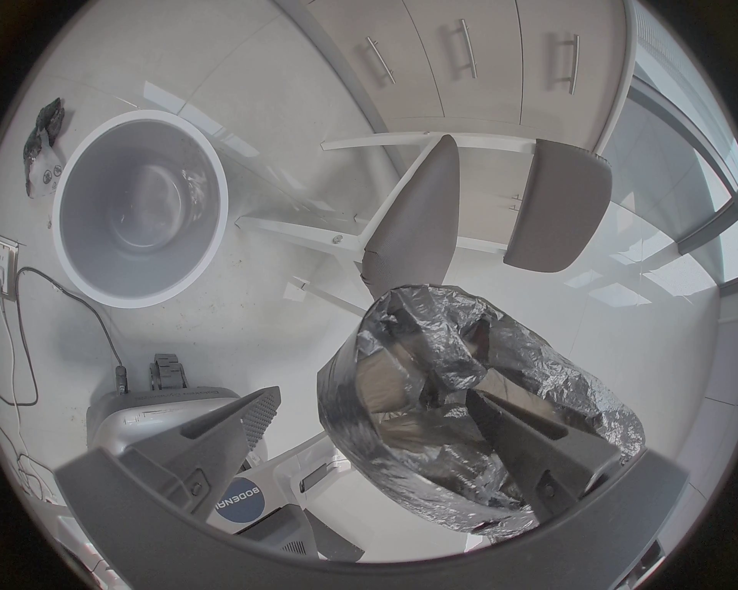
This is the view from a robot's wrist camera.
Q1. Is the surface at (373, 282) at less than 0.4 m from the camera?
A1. yep

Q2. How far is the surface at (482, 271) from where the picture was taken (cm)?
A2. 106.7 cm

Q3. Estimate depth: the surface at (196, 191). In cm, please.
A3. 23.7 cm

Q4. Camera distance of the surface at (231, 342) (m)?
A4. 0.542 m

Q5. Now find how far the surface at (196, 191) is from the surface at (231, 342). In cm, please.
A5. 46.8 cm

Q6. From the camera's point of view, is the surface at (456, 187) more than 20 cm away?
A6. yep

